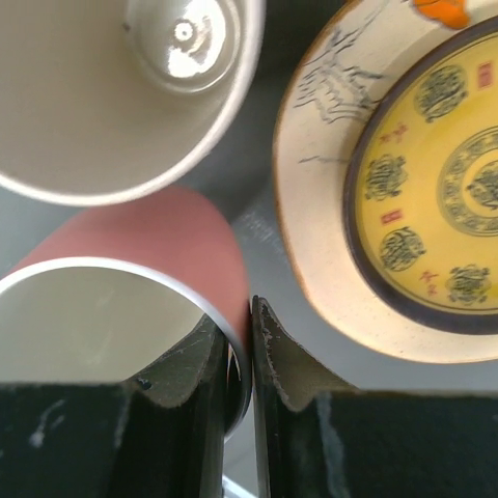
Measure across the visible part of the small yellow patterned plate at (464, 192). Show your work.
Real span: about 14.4 cm
Opposite edges: (463, 31), (463, 332)
Span in pixels = 332 - 31 = 301 px
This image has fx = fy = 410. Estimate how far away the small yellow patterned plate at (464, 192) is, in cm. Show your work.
Depth = focal length * real span / span in pixels = 410 * 14.4 / 301 = 19.6 cm
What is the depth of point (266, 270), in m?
0.250
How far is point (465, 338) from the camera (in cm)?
21.7
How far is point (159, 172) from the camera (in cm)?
9.8
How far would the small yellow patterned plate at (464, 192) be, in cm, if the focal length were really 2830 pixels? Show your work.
Depth = focal length * real span / span in pixels = 2830 * 14.4 / 301 = 135.4 cm
